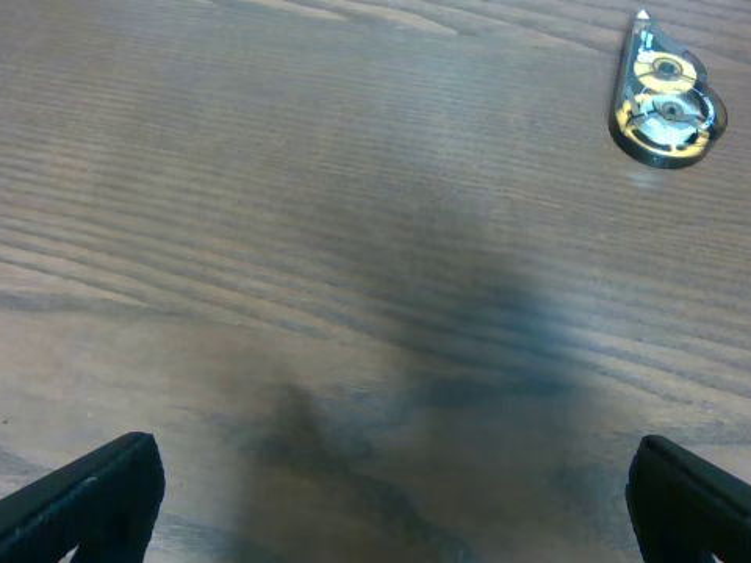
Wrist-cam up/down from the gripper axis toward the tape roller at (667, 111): up
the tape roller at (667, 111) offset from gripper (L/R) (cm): 12.3 right
